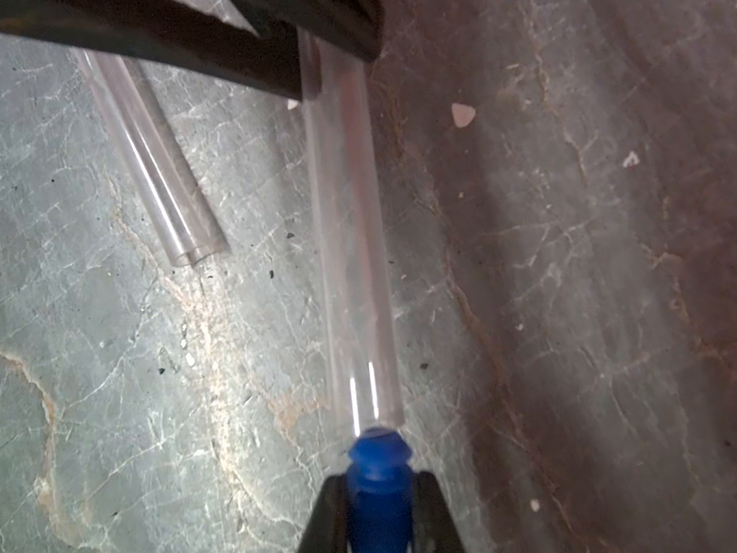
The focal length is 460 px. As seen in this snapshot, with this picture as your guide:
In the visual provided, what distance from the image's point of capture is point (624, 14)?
0.529 ft

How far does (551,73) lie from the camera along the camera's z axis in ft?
0.53

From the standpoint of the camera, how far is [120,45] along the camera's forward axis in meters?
0.08

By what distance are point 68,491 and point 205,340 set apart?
2.76 inches

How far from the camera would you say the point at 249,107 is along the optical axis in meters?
0.17

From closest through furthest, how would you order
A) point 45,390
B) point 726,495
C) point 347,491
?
point 347,491, point 726,495, point 45,390

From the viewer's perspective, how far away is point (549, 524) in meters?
0.15

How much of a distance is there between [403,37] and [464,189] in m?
0.06

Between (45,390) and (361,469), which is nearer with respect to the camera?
(361,469)

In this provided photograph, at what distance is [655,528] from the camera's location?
5.94 inches

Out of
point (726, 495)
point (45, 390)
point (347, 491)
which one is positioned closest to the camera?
point (347, 491)

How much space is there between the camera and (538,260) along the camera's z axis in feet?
0.52

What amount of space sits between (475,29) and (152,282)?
149mm

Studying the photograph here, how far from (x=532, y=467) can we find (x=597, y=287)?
0.06 metres

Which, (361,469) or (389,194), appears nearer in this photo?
(361,469)

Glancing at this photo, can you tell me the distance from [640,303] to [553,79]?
7.9 cm

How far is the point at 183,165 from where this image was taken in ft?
0.57

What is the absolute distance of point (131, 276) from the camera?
17.3 centimetres

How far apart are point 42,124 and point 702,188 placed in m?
0.25

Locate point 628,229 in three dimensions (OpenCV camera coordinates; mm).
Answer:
(89, -15, 157)

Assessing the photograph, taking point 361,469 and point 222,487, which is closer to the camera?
point 361,469

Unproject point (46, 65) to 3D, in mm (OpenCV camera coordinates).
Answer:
(-130, -80, 182)

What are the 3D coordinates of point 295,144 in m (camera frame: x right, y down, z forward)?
(-0.027, -0.047, 0.170)
